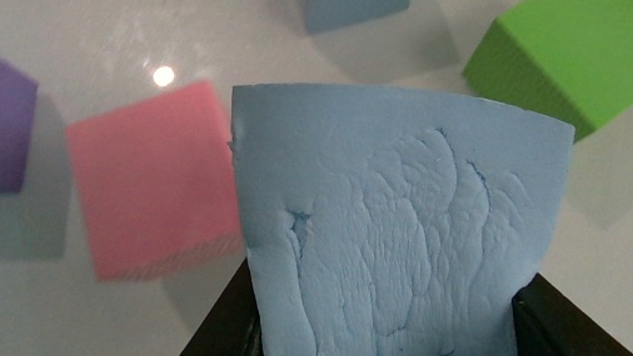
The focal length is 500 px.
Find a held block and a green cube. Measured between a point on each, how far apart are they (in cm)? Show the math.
Held block: pixel (398, 244), depth ≈ 7.6 cm
Green cube: pixel (579, 43), depth ≈ 20.3 cm
Offset in the image plane ≈ 10.8 cm
Depth offset = 20.3 - 7.6 = 12.7 cm
Distance = √(offset in the image plane² + depth offset²) = √(10.8² + 12.7²) = 16.7 cm
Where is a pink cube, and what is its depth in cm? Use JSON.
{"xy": [155, 180], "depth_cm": 18.6}
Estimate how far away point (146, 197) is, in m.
0.18
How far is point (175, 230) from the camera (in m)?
0.18
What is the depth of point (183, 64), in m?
0.27
